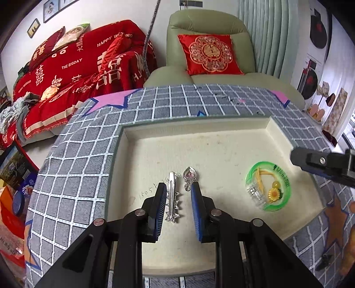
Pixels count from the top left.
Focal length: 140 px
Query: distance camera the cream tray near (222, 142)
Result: 226 mm
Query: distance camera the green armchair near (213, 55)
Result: 740 mm
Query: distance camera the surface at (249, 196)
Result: 159 mm
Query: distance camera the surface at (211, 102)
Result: 316 mm
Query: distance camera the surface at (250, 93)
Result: 370 mm
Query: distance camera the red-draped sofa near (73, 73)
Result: 945 mm
